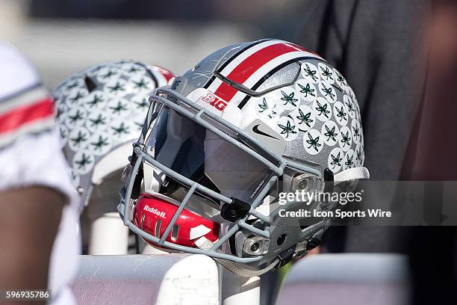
- What depth would a depth sensor at the camera report for the tinted visor (m)? Answer in JSON.
- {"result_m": 1.56}
- If I drew a straight line from the silver football helmet at (243, 154) to pixel (280, 223), how long would it be (m)? Answer in JSON.
- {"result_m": 0.09}
- Estimate how far from the lens the silver football helmet at (243, 154) is. Report lengths in m. Answer in JSON.
- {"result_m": 1.54}
- Estimate how far from the lens the red riddell chin pad is. Report lengths in m. Answer in JSON.
- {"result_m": 1.53}
- Tell me the distance from the camera to pixel (396, 162). Report lengths in m. Answer in JSON.
- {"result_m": 1.98}
- Estimate the distance between the camera and pixel (45, 257). Report lengths in m. Answer in JSON.
- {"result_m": 1.14}
